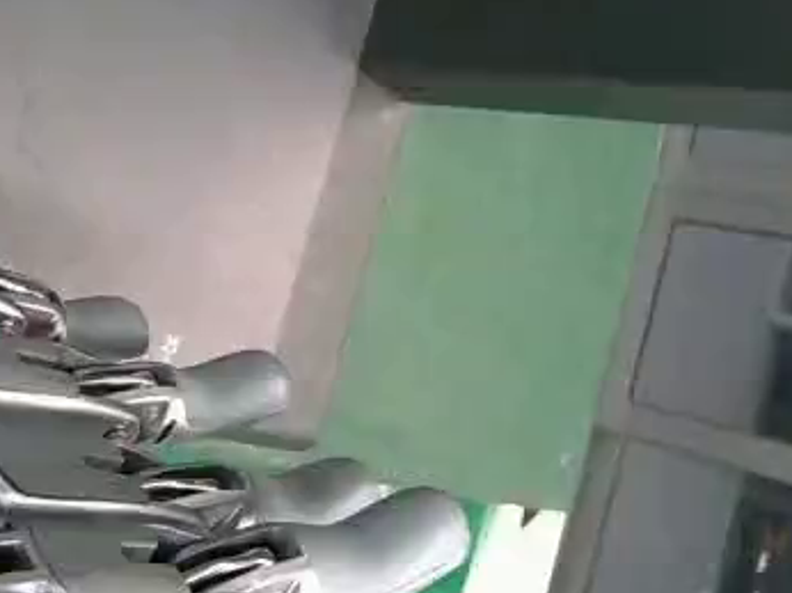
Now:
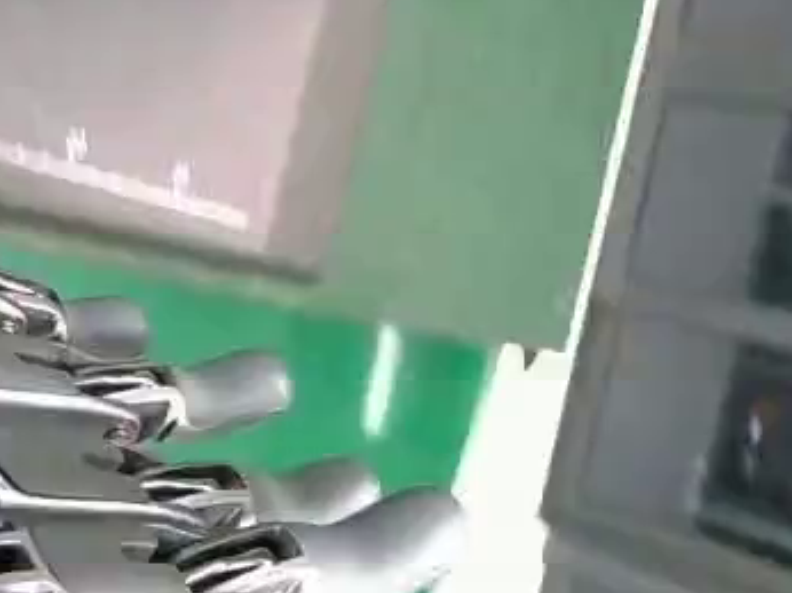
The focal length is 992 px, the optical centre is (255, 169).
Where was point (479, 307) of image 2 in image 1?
[480, 464]
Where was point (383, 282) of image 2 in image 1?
[382, 439]
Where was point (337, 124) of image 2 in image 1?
[337, 286]
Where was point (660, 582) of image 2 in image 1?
out of view
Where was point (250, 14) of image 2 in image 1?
[251, 177]
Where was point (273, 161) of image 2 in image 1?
[268, 326]
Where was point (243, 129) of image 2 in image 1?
[238, 295]
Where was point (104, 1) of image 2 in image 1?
[97, 169]
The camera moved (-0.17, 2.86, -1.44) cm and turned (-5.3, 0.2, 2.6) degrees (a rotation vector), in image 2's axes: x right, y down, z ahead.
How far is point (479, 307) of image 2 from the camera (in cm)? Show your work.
In image 1: (480, 464)
Lens distortion: small
Corrected for the turn = (480, 464) rotated by (5.3, -0.2, -2.6) degrees = (482, 356)
Parallax in y = 356 − 307 = 49 px
Pixels from centre = 356 − 169 = 187 px
Depth = (focal length × move down − pixels from centre × move ahead) ÷ parallax = (992 × 2.86 − 187 × (-1.44)) ÷ 49 = (2837.12 − (-269.28)) ÷ 49 = 3106.4 ÷ 49 = 63.4 cm
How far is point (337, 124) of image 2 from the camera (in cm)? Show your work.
In image 1: (337, 286)
Lens distortion: small
Corrected for the turn = (337, 286) rotated by (5.3, -0.2, -2.6) degrees = (336, 190)
Parallax in y = 190 − 124 = 66 px
Pixels from centre = 190 − 169 = 21 px
Depth = (focal length × move down − pixels from centre × move ahead) ÷ parallax = (992 × 2.86 − 21 × (-1.44)) ÷ 66 = (2837.12 − (-30.24)) ÷ 66 = 2867.36 ÷ 66 = 43.4 cm
